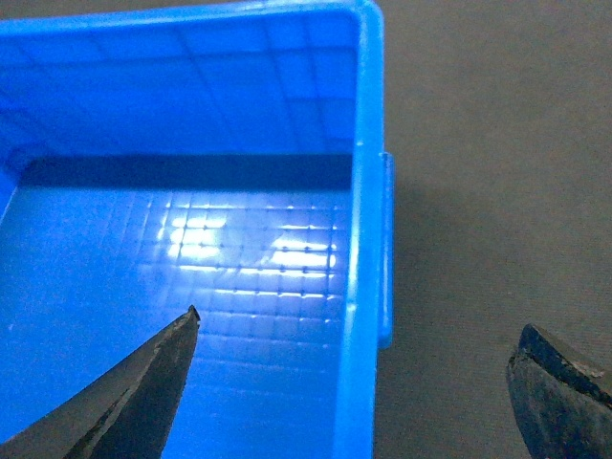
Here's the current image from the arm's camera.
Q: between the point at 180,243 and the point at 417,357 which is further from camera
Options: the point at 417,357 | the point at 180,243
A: the point at 180,243
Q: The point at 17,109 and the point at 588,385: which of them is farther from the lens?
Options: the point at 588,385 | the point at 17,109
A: the point at 17,109
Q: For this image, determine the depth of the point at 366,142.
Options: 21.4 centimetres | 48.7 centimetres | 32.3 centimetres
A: 21.4 centimetres
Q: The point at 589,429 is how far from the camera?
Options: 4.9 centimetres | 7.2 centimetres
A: 7.2 centimetres
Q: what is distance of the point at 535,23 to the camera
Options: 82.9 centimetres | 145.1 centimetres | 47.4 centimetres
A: 47.4 centimetres
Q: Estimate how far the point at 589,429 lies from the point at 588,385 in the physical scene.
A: 0.8 centimetres.
